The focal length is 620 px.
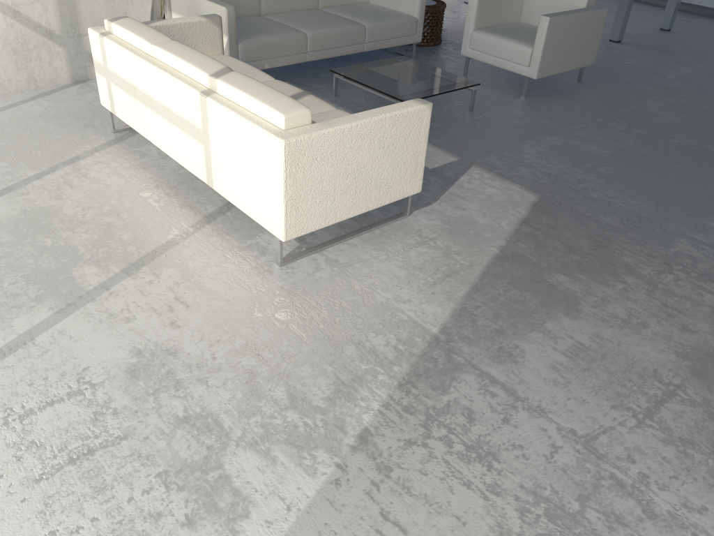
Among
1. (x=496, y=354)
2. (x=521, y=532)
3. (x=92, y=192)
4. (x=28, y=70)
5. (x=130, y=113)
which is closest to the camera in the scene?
(x=521, y=532)

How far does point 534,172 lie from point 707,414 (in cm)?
185

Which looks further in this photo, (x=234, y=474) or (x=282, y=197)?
(x=282, y=197)

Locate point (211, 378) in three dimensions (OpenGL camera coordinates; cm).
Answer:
(-49, -37, -206)

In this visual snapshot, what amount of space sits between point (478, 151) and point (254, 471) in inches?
103

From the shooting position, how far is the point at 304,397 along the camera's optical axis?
2017mm

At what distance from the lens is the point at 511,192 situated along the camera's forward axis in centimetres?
335

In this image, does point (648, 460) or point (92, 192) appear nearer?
point (648, 460)

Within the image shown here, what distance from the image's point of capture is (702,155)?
156 inches

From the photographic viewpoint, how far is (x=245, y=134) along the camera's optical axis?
2450 mm

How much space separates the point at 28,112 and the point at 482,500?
3632 mm

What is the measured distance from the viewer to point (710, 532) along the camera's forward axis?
5.56ft

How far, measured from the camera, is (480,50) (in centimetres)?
484

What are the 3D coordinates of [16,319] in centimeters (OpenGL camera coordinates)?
(-124, -19, -225)

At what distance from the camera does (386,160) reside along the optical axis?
2682 millimetres

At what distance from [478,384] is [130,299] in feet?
4.43

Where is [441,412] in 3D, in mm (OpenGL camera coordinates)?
(274, -466, -2000)

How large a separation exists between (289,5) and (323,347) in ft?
12.0

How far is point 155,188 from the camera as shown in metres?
3.15

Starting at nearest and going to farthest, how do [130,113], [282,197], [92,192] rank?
[282,197] < [92,192] < [130,113]

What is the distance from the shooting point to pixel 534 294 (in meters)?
2.57

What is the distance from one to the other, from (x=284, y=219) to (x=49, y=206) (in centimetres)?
127
